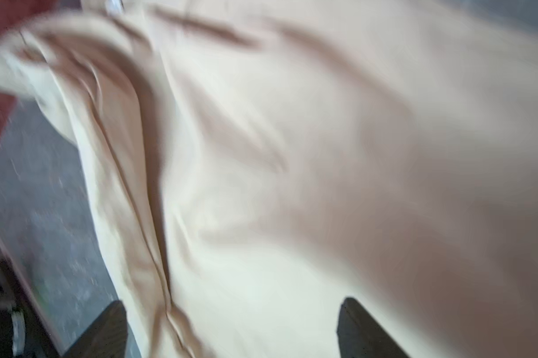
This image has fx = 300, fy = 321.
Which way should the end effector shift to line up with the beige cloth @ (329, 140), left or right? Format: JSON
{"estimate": "right"}
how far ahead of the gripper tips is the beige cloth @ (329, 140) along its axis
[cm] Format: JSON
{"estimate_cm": 11.4}
